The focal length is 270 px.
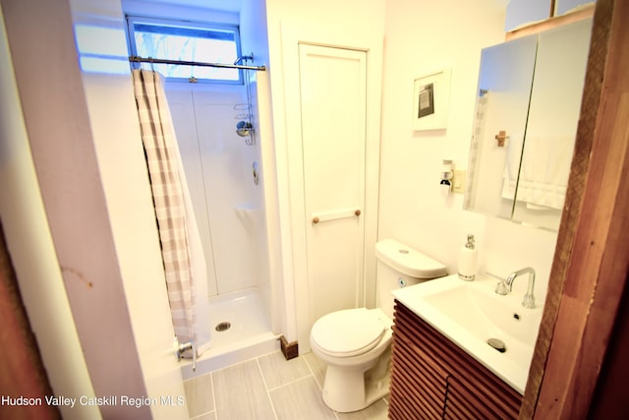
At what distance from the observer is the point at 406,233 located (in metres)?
1.76

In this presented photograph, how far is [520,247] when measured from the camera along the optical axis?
115cm

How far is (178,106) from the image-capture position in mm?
2189

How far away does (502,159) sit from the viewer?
116 centimetres

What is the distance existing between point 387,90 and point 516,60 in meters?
0.79

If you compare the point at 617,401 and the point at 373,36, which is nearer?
the point at 617,401

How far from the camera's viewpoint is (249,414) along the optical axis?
1.52 meters

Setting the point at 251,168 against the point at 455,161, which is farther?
the point at 251,168

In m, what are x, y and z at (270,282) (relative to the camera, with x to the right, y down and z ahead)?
(-0.31, 0.52, 1.91)

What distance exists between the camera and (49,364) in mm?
288

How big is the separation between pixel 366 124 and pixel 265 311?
1697 millimetres

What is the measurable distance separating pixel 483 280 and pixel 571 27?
1017mm

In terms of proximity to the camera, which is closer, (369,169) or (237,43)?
(369,169)

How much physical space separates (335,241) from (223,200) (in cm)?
120

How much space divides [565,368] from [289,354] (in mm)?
1782

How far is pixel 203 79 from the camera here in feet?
7.22

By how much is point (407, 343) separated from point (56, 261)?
1240mm

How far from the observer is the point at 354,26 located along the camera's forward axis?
1638mm

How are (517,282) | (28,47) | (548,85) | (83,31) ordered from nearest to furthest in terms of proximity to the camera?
(28,47) < (83,31) < (548,85) < (517,282)

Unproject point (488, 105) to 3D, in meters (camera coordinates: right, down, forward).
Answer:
(0.77, -0.46, 1.19)

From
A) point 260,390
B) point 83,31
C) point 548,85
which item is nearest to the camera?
point 83,31

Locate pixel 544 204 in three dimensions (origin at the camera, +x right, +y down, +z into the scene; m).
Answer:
(0.89, -0.02, 1.04)

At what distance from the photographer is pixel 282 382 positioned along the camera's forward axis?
1.73 metres
